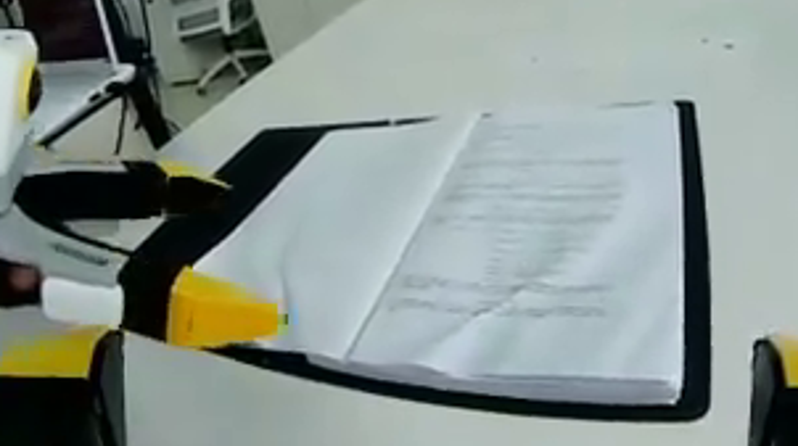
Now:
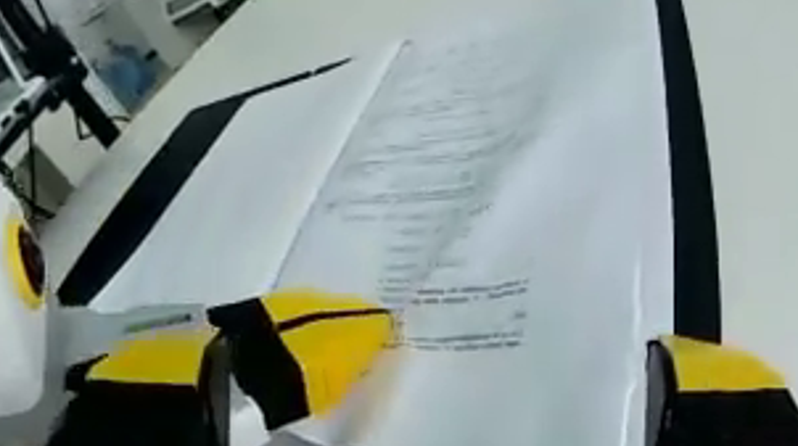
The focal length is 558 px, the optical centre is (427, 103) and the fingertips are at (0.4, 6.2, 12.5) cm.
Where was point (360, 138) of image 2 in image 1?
[456, 177]
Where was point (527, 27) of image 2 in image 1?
[584, 123]
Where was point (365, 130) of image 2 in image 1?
[460, 172]
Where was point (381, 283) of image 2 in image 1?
[487, 270]
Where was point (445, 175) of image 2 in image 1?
[529, 208]
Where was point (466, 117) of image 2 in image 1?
[542, 173]
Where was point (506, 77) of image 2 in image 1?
[571, 153]
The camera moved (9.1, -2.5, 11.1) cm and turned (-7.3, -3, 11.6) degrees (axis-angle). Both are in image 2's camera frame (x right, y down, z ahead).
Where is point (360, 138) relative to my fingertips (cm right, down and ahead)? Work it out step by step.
In image 1: (456, 177)
Lens distortion: small
Corrected for the turn = (456, 177) rotated by (7.3, 3, -11.6) degrees = (492, 96)
Disparity in x = 492 - 360 = 132 px
Pixels from centre = 492 - 427 = 65 px
Depth = (focal length * move right - pixels from centre * move ahead) / disparity = (558 * 9.1 - 65 * 11.1) / 132 = (5077.8 - 721.5) / 132 = 4356.3 / 132 = 33.0 cm
Right of the camera = (x - centre x) * depth / focal length = (360 - 427) * 33.0 / 558 = -4.0 cm
Down from the camera = (y - centre y) * depth / focal length = (138 - 103) * 33.0 / 558 = 2.1 cm
Offset = (right, down, depth) - fingertips = (-4.0, 2.1, 33.0) - (0.4, 6.2, 12.5) = (-4.4, -4.1, 20.5) cm
If I closed now, would that point be between the fingertips? no
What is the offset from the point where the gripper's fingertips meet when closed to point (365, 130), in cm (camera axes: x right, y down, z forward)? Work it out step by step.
In image 1: (460, 172)
Lens distortion: small
Corrected for the turn = (460, 172) rotated by (7.3, 3, -11.6) degrees = (495, 90)
Disparity in x = 495 - 365 = 130 px
Pixels from centre = 495 - 427 = 68 px
Depth = (focal length * move right - pixels from centre * move ahead) / disparity = (558 * 9.1 - 68 * 11.1) / 130 = (5077.8 - 754.8) / 130 = 4323 / 130 = 33.3 cm
Right of the camera = (x - centre x) * depth / focal length = (365 - 427) * 33.3 / 558 = -3.7 cm
Down from the camera = (y - centre y) * depth / focal length = (130 - 103) * 33.3 / 558 = 1.6 cm
Offset = (right, down, depth) - fingertips = (-3.7, 1.6, 33.3) - (0.4, 6.2, 12.5) = (-4.1, -4.6, 20.8) cm
If I closed now, would that point be between the fingertips? no
